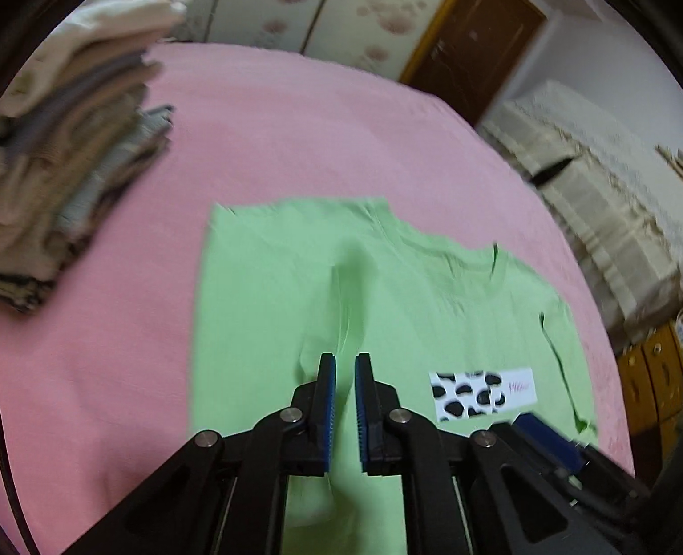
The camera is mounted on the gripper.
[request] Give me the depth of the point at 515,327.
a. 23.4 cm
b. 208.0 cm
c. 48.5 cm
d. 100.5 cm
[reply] a
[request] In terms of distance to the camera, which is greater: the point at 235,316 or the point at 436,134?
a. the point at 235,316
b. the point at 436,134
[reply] b
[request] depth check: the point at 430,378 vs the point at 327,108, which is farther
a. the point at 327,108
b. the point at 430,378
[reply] a
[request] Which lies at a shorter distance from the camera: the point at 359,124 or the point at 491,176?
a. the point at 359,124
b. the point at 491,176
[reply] a
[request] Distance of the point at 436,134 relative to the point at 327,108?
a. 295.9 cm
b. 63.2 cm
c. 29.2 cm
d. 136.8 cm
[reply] c
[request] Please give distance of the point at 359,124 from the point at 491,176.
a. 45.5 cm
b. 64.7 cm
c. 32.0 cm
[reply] c
